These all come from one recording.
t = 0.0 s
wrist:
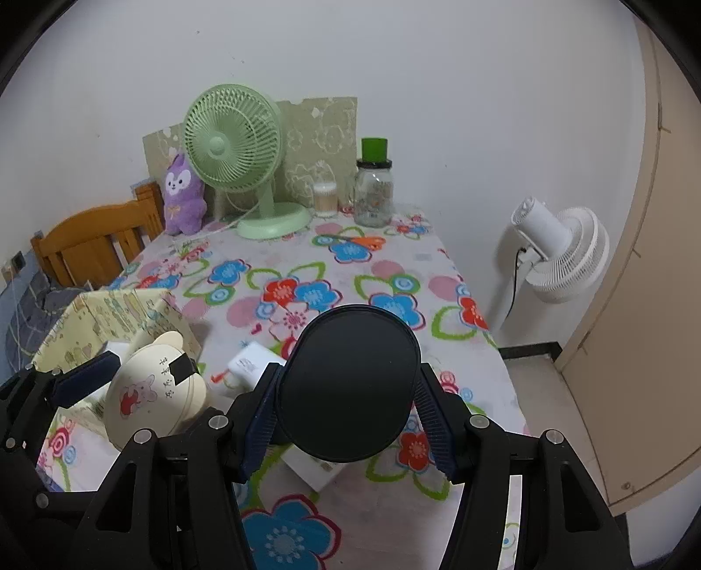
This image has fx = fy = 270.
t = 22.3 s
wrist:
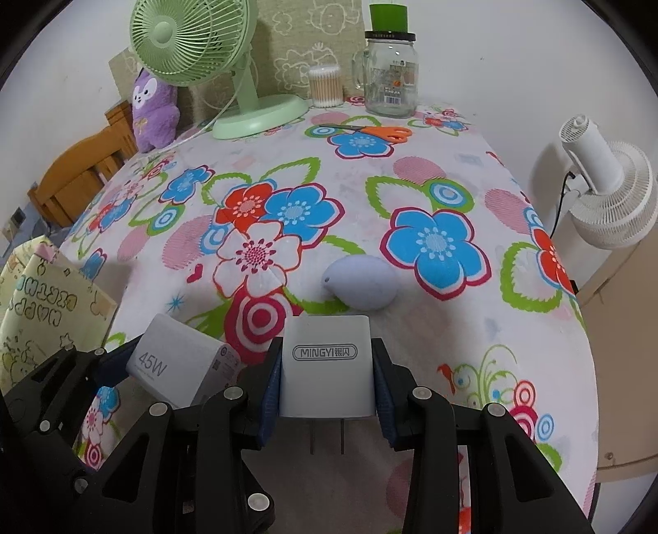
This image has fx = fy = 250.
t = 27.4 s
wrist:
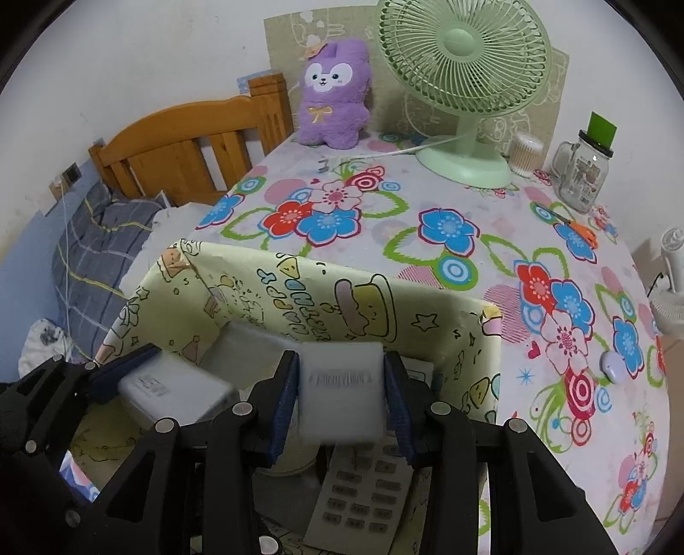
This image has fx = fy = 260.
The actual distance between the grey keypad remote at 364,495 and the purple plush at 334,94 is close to 495 millimetres.
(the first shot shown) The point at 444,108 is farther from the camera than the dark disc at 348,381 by 389 millimetres.
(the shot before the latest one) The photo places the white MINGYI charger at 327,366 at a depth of 99 millimetres.
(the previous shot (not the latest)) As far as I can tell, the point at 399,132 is 280 millimetres from the camera.
